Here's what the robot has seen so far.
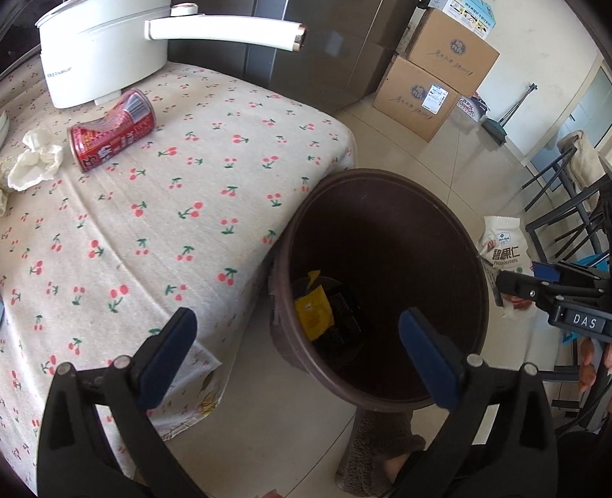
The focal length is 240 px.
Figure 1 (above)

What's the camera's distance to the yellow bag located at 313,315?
38.1 cm.
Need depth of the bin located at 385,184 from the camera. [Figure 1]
27.3 cm.
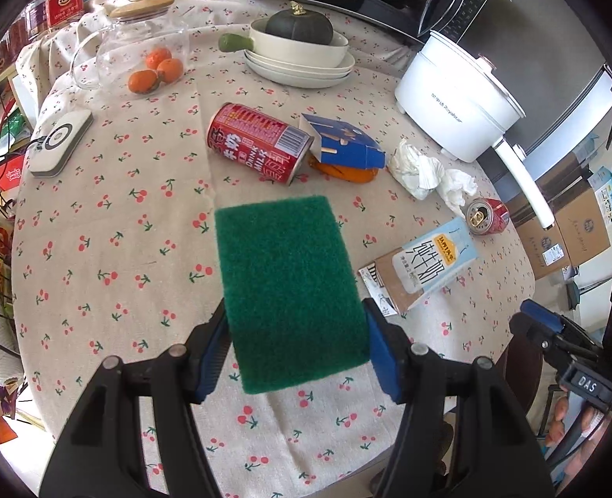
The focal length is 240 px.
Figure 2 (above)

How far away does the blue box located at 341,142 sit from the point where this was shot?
19.7 cm.
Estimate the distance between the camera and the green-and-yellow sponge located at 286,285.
10.0 cm.
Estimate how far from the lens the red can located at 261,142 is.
17.3 cm.
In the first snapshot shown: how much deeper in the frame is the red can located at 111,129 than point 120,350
3.5 cm.
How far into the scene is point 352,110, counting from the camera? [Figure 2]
30.0 cm.
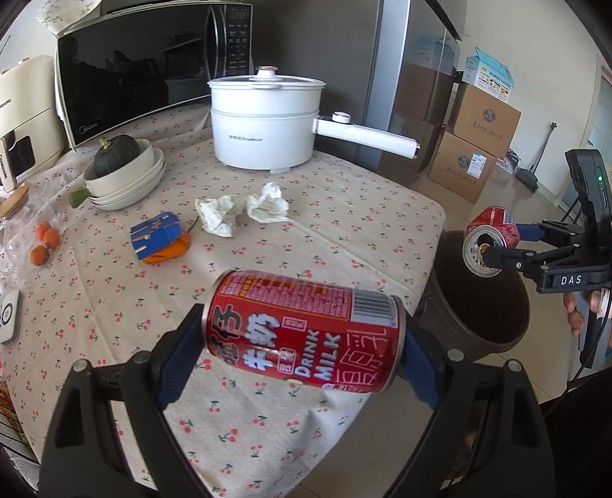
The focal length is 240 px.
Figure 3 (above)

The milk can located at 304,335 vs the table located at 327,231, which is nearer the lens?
The milk can.
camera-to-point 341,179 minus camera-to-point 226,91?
12.6 cm.
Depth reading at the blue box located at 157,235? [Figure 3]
24.6 cm.
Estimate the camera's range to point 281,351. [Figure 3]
8.7 cm.
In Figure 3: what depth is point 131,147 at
31.3 cm.
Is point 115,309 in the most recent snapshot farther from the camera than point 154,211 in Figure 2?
Yep.
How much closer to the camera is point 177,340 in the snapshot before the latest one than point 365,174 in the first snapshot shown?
11.8 cm.
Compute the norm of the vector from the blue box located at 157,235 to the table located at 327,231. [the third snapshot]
22.4 cm.
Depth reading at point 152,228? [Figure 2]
16.0 cm.
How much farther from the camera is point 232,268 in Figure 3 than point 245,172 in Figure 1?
9.3 cm.
